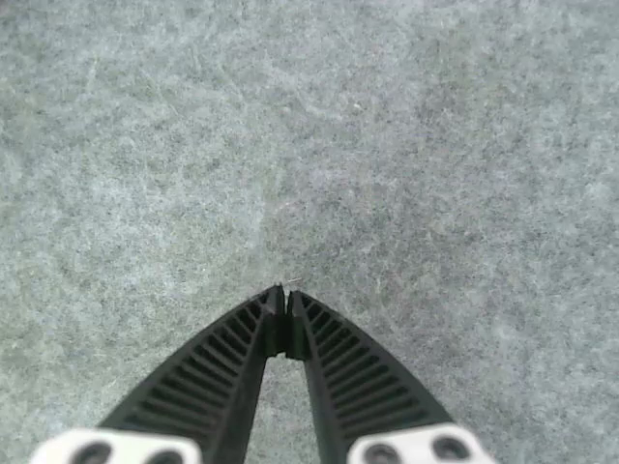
Prompt: Depth estimate for pixel (472, 356), please.
Response: 158 millimetres

Prompt: What is the distance between the camera and pixel (459, 378)?
Response: 157 millimetres

Prompt: How far is pixel (514, 240) from me, looking through this camera?
Response: 166 millimetres

Prompt: Is the distance from the camera to pixel (168, 374) greater than the distance to pixel (245, 28)? Reply YES or NO.
Response: NO

